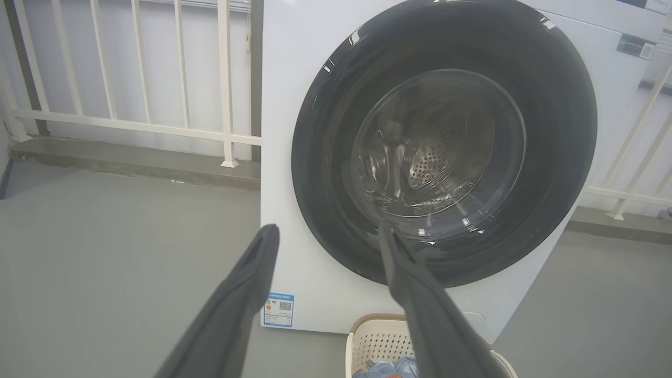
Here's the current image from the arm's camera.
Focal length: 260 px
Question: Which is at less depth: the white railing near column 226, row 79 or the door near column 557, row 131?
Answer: The door

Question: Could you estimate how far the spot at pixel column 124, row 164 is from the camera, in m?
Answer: 1.128 m

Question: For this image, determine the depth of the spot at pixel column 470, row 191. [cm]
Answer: 47.7 cm

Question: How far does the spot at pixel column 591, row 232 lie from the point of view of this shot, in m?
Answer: 1.202 m

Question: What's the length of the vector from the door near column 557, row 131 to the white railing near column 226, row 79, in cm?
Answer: 107.1 cm

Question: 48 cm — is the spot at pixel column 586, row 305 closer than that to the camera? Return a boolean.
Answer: False

